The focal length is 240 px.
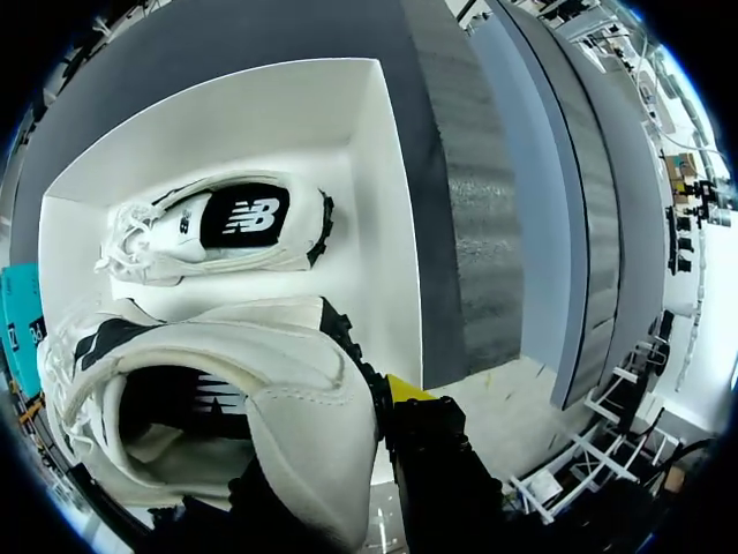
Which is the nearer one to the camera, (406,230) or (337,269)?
(406,230)

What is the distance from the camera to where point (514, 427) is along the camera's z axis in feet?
4.71

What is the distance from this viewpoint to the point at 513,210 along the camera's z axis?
0.974ft

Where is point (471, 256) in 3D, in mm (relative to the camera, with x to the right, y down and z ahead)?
(133, -34, 291)

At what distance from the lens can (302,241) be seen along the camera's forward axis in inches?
6.50

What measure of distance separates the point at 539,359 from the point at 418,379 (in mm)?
591

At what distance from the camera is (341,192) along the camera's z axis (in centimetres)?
25.1

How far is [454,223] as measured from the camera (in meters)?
0.28

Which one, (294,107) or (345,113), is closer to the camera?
(294,107)

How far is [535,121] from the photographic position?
354mm

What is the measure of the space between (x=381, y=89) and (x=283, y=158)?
162 millimetres

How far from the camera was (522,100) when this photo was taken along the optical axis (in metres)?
0.34

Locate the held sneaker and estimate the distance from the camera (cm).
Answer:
(220, 225), 19.8 cm

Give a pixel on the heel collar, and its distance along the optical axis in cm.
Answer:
[300,394], 6.2 cm

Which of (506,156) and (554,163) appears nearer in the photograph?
(506,156)

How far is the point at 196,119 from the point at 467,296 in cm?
34.9

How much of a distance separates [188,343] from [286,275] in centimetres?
18.8

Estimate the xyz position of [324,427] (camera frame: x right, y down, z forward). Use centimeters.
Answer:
(-1.2, 4.1, 6.0)

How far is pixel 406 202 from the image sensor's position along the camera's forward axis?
0.12 meters

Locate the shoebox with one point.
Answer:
(381, 174)
